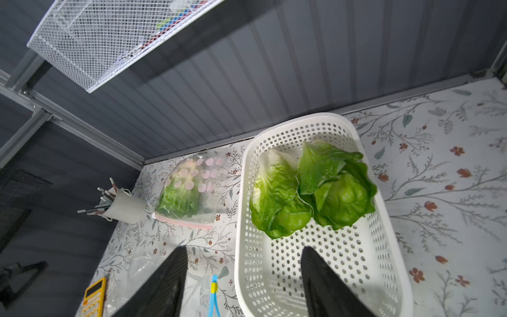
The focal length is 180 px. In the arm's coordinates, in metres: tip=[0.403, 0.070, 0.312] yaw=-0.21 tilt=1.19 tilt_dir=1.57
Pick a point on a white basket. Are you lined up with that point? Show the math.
White basket: pixel (360, 250)
Where the gripper would land, going straight down: (328, 293)
Offset right in the image ≈ 0.068 m
Offset up in the image ≈ 0.055 m
Image right, in the arm's axes = (cos(yaw), sin(yaw)) = (cos(-0.21), sin(-0.21)) = (0.978, -0.208)
Image up, in the arm's axes = (-sin(yaw), cos(yaw)) = (0.208, 0.978)
Move = offset right · image right + offset up · image up = 0.068 · (0.978, -0.208) + 0.055 · (0.208, 0.978) = (0.078, 0.040) m
Goal = tip + move = (0.403, 0.070) + (0.078, 0.040) = (0.481, 0.110) m
Length of the move = √(0.078² + 0.040²) = 0.088 m
Lined up (within 0.02 m)? 0.088 ≥ 0.02, so no
